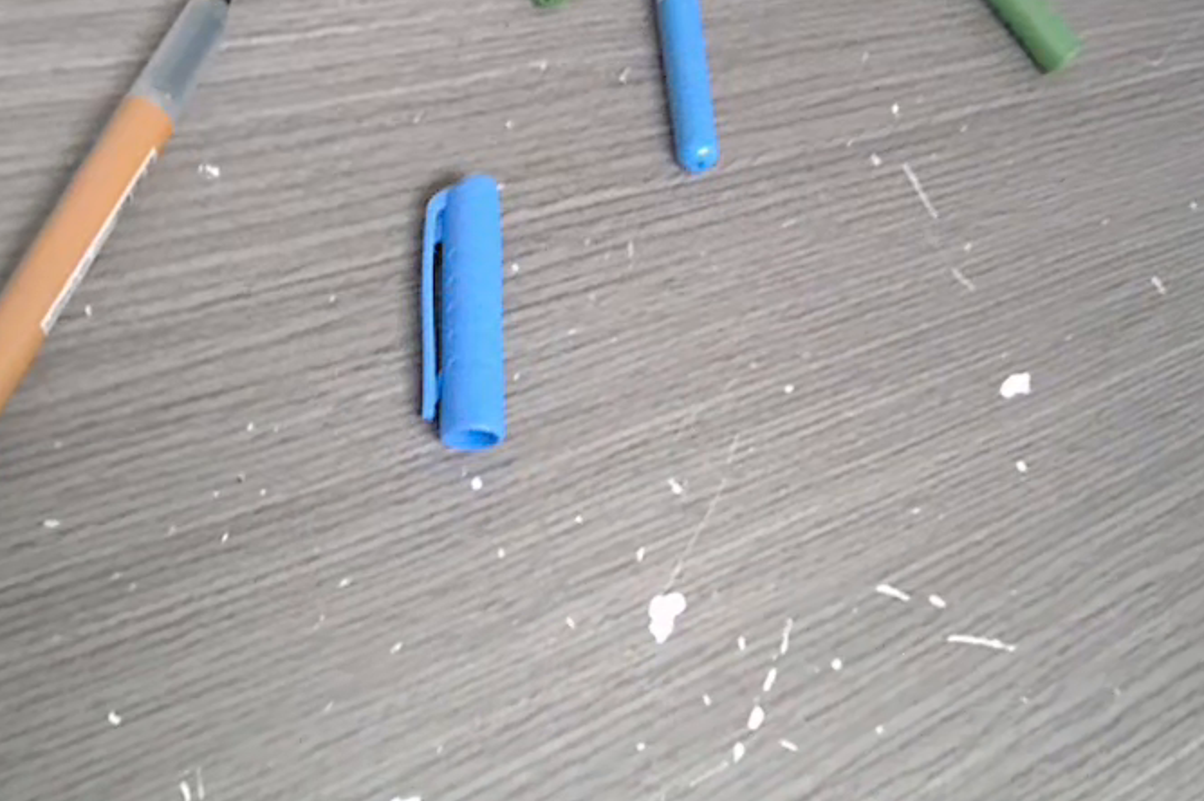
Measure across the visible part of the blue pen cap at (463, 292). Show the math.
True size ≈ 5.7 cm
Edges: (463, 179), (463, 450)
Size in the image = 450 - 179 = 271 px
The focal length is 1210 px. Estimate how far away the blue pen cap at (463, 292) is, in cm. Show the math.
Depth = focal length · true size / size in the image = 1210 · 5.7 / 271 = 25.5 cm
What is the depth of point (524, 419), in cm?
26.6
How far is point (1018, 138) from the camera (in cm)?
37.6
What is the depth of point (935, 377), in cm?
32.2
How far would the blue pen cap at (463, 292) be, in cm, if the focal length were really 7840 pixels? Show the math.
Depth = focal length · true size / size in the image = 7840 · 5.7 / 271 = 164.9 cm
